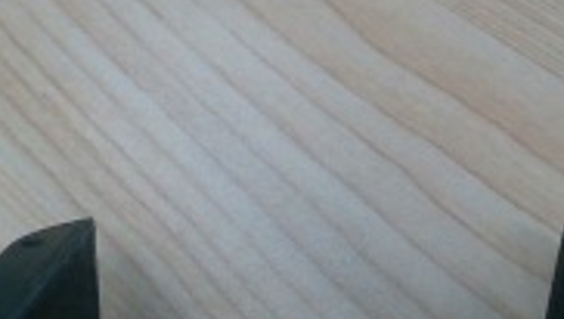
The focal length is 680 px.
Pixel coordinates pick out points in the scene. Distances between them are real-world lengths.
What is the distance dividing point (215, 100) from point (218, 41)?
1.6cm

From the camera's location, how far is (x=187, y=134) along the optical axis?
0.128 metres

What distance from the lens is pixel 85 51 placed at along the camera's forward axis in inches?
5.53

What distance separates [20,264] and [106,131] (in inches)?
2.14

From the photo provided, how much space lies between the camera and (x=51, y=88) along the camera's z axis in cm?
13.4

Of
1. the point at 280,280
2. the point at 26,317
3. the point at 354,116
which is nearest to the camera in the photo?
the point at 26,317

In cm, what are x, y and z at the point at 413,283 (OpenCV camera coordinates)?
(2.2, 2.1, 11.1)

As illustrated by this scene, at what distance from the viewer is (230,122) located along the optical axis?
0.130 m

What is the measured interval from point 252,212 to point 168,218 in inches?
0.58

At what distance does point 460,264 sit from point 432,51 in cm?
4.9

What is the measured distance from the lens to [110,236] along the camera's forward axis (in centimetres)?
11.5

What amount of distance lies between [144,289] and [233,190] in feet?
0.081

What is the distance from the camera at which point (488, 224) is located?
11.8 cm

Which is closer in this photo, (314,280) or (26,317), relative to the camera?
(26,317)

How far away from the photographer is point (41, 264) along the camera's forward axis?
7.7 centimetres

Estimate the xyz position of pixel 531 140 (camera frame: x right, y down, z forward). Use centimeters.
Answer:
(4.7, -0.3, 12.9)

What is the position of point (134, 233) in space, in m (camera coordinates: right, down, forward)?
(-0.026, 0.013, 0.116)

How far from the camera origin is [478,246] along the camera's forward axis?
0.380ft

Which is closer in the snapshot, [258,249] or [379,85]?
[258,249]

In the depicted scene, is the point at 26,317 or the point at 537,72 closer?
the point at 26,317

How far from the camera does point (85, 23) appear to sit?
145mm

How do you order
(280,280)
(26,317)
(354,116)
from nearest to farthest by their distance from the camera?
(26,317)
(280,280)
(354,116)

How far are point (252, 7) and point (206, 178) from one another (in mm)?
44
